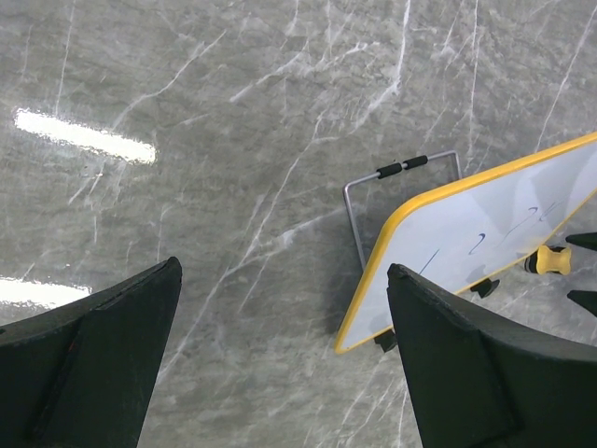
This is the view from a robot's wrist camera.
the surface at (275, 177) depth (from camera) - 13.1 in
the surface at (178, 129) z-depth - 11.6 in
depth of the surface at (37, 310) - 10.5 in
